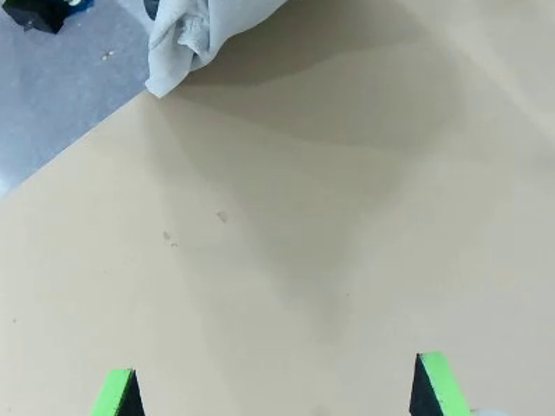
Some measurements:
- Going by depth from the camera, is point (125, 24) the nearer one relative to point (196, 187)?
- No.
- point (10, 78) or point (30, 334) nearer to camera
- Point (30, 334).
- Can you tell how far point (357, 123) is from the camera (cm)?
- 49.0 centimetres.
